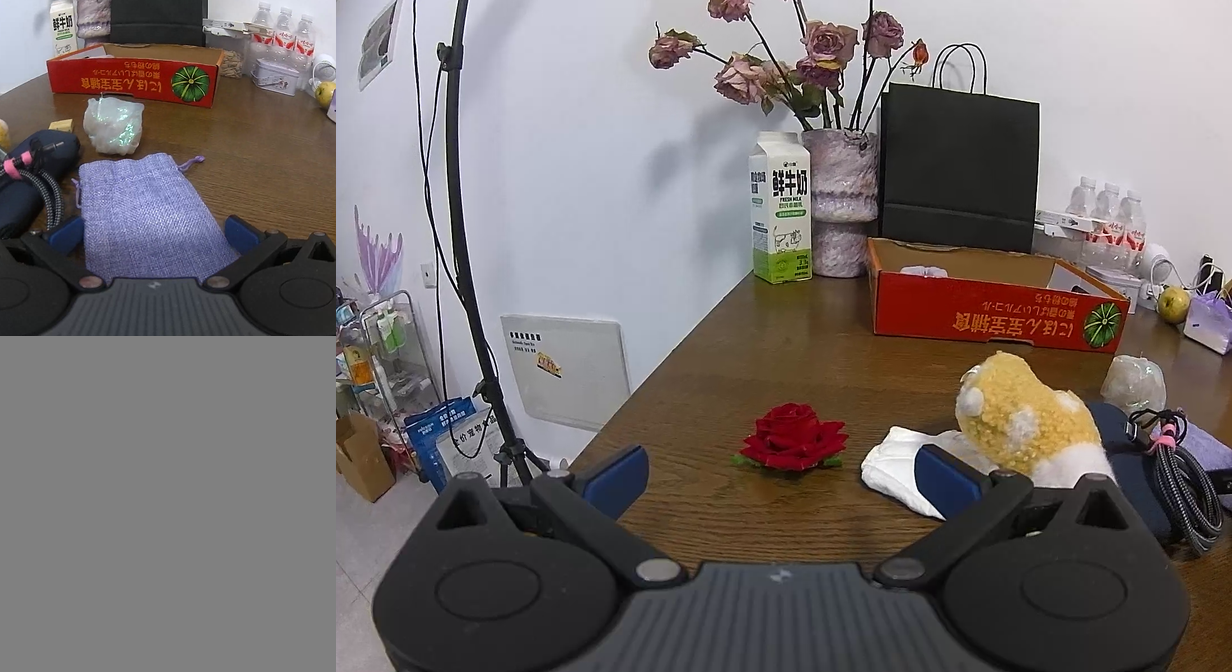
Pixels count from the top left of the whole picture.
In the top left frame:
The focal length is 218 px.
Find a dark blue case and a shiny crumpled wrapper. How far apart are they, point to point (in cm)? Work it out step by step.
Dark blue case: pixel (44, 155), depth ≈ 15.4 cm
Shiny crumpled wrapper: pixel (113, 126), depth ≈ 19.2 cm
Difference in the image plane ≈ 5.6 cm
Depth difference = 19.2 - 15.4 = 3.8 cm
Distance = √(difference in the image plane² + depth difference²) = √(5.6² + 3.8²) = 6.8 cm
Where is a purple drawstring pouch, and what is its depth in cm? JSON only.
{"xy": [149, 204], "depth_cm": 16.6}
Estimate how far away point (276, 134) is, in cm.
27.3
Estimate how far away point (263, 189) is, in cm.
18.9
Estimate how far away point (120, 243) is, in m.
0.135
